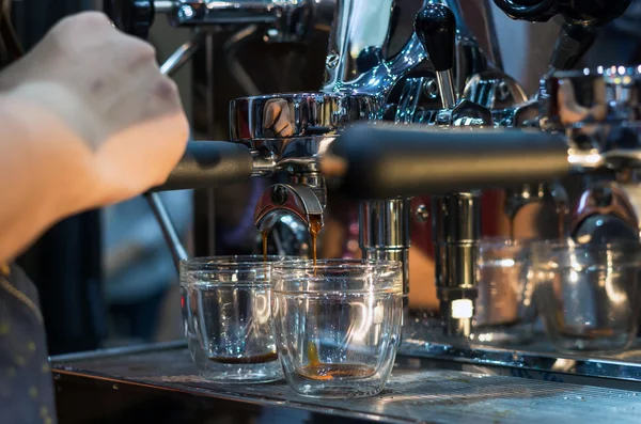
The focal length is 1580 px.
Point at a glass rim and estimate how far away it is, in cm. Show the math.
Position in the image: (337, 264)
Edge pixels: (271, 266), (402, 264)
Apparent size = sqrt((402 - 271)^2 + (266 - 264)^2) = 131 px
Actual size ≈ 7.0 cm
Depth = focal length * actual size / apparent size = 1580 * 7.0 / 131 = 84.4 cm
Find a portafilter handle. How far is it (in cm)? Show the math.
Position in the image: (440, 159)
Edge pixels: (321, 163), (566, 155)
Apparent size = sqrt((566 - 321)^2 + (163 - 155)^2) = 245 px
Actual size ≈ 9.8 cm
Depth = focal length * actual size / apparent size = 1580 * 9.8 / 245 = 63.2 cm
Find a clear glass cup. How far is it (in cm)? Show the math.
Position in the image: (337, 325)
Edge pixels: (334, 396), (340, 260)
Apparent size = sqrt((340 - 334)^2 + (396 - 260)^2) = 136 px
Actual size ≈ 7.1 cm
Depth = focal length * actual size / apparent size = 1580 * 7.1 / 136 = 82.5 cm
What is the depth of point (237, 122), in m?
0.849
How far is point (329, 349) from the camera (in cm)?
81.5
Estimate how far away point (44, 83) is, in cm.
61.6
